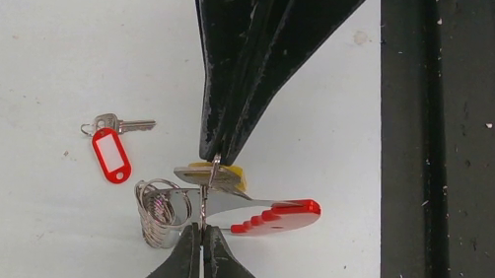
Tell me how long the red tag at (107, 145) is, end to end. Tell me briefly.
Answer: At its longest, the red tag at (107, 145) measures roughly 4.8 cm.
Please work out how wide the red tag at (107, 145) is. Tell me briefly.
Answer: Width-wise, the red tag at (107, 145) comes in at 2.2 cm.
